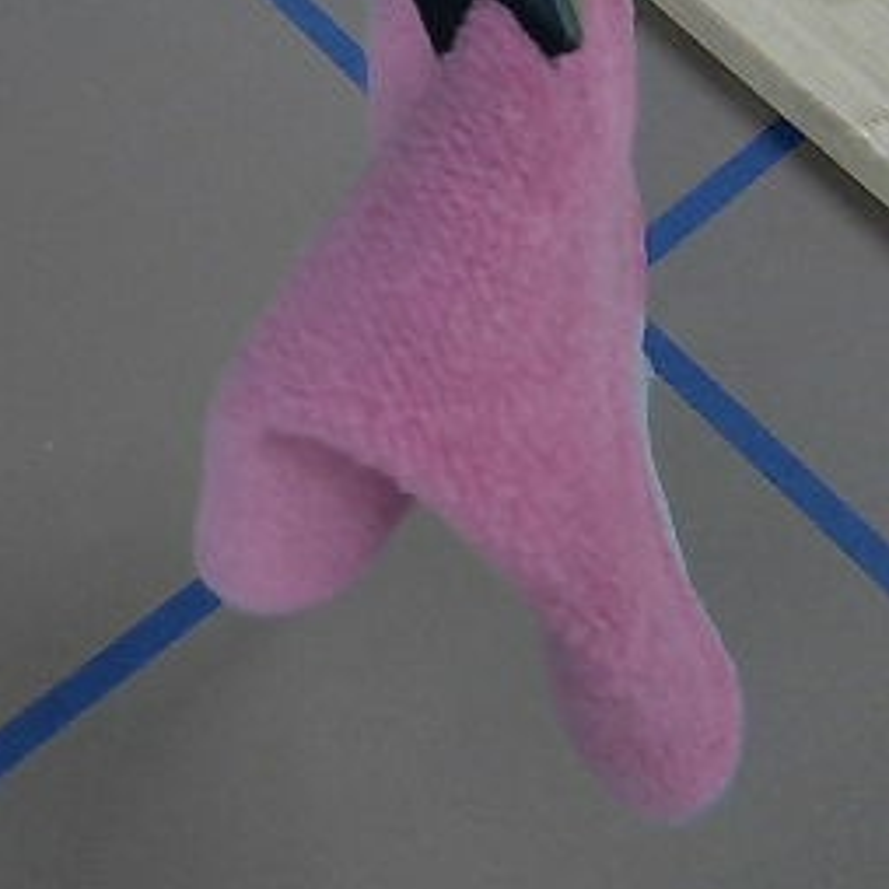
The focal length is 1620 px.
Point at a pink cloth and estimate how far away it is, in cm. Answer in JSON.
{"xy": [442, 358], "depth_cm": 18.0}
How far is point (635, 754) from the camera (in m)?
0.207
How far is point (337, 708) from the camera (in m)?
0.409
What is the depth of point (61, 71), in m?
0.521
